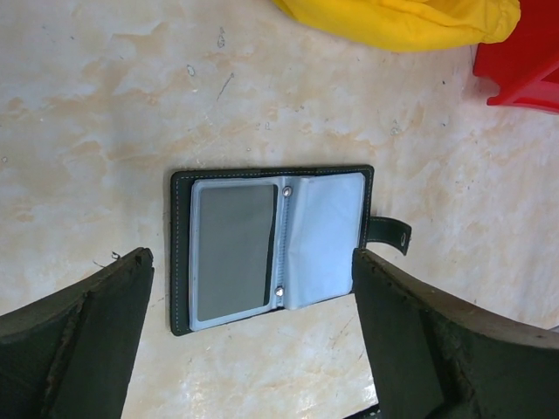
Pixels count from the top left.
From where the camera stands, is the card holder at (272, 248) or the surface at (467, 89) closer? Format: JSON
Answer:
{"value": "card holder at (272, 248)"}
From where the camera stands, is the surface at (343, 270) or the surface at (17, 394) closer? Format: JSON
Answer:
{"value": "surface at (17, 394)"}
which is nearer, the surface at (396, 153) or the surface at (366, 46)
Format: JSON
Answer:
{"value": "surface at (366, 46)"}
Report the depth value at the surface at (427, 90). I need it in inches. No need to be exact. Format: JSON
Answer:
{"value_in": 12}
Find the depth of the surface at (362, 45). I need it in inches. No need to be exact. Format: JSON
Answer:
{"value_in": 10}
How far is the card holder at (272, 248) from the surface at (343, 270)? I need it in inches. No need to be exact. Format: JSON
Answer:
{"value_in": 3}
